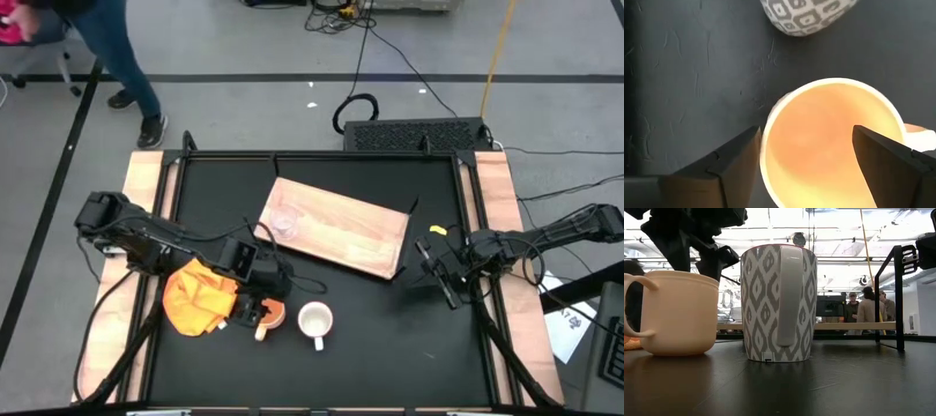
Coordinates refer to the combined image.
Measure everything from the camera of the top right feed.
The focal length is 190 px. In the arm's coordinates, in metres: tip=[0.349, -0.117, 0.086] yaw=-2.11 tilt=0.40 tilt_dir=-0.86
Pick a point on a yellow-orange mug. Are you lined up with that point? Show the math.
Yellow-orange mug: pixel (831, 136)
Where the gripper would land: (792, 125)
Error right in the picture ≈ 0.035 m
Error up in the picture ≈ -0.009 m
Picture right, in the arm's axes = (cos(yaw), sin(yaw)) = (cos(-2.11), sin(-2.11)) = (-0.513, -0.858)
Picture up, in the arm's axes = (-sin(yaw), cos(yaw)) = (0.858, -0.513)
Move = error right × picture right + error up × picture up = 0.035 × (-0.513, -0.858) + (-0.009) × (0.858, -0.513) = (-0.026, -0.025) m
New position = tip + move = (0.349, -0.117) + (-0.026, -0.025) = (0.323, -0.142) m
Distance to move = √((-0.026)² + (-0.025)²) = 0.036 m
Lined up (within 0.02 m)? 0.036 ≥ 0.02, so no
